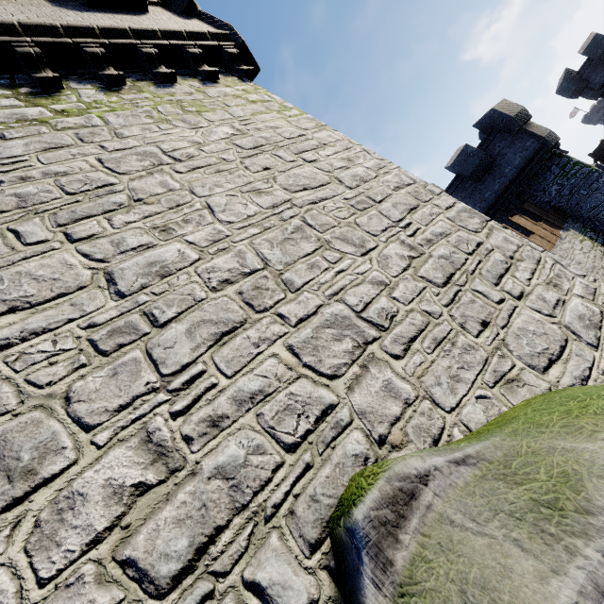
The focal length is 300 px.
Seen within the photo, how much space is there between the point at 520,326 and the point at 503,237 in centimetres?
184

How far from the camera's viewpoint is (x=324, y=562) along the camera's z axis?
1756mm

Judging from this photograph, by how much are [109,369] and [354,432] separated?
1.87 m

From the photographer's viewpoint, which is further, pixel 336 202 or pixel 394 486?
pixel 336 202

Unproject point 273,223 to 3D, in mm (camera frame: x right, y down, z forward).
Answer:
(-354, -970, 3719)

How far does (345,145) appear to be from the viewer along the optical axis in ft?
18.5

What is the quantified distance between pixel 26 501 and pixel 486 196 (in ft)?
67.6

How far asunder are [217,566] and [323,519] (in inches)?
25.4

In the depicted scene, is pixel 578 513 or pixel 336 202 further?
pixel 336 202

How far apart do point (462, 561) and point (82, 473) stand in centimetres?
211

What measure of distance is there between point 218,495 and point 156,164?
401 cm

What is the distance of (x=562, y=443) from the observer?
1729 millimetres

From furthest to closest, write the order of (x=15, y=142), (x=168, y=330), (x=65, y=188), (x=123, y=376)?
(x=15, y=142) → (x=65, y=188) → (x=168, y=330) → (x=123, y=376)

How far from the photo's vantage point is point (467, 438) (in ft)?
7.57

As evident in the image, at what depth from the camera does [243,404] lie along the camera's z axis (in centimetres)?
225

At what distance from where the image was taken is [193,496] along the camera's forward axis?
184 centimetres

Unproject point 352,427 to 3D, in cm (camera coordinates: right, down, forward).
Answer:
(38, 95, 229)

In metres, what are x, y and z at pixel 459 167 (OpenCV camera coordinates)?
(8.88, -7.60, 17.06)

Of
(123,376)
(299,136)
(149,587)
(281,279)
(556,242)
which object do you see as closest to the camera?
(149,587)

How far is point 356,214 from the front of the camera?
4.20 m

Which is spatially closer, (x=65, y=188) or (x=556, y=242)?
(x=65, y=188)

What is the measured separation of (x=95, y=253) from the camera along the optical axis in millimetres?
2889

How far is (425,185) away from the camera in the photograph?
17.1 ft
